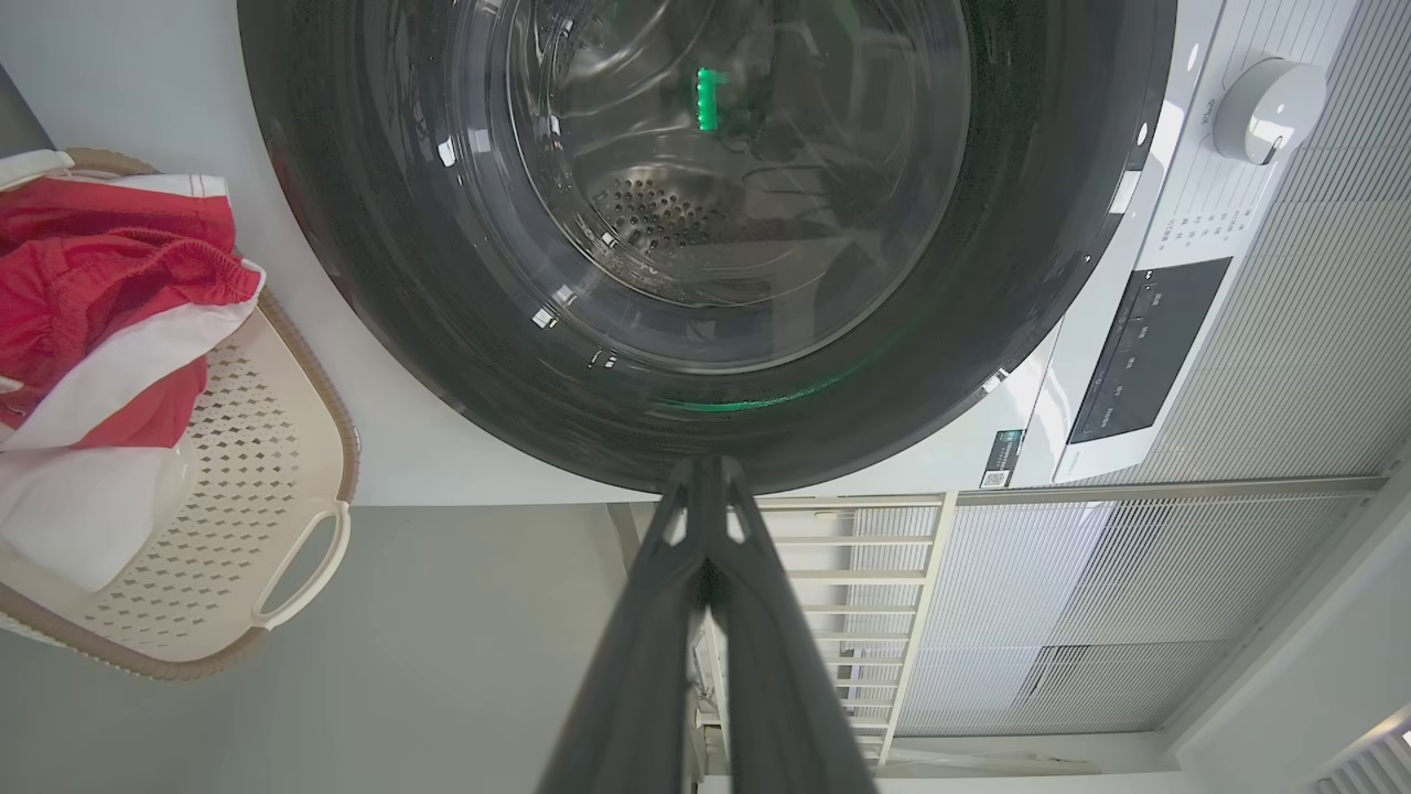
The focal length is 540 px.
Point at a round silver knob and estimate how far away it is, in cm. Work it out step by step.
Location: (1268, 108)
Edge pixels: (1253, 163), (1283, 58)
Size in pixels = sqrt((1283 - 1253)**2 + (163 - 58)**2) = 109 px
True size ~ 5.6 cm
Distance = focal length * true size / size in pixels = 540 * 5.6 / 109 = 27.7 cm
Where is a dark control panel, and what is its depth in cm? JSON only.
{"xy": [1145, 353], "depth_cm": 39.0}
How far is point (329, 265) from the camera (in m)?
0.323
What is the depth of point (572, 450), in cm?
39.0
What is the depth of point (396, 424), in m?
0.447
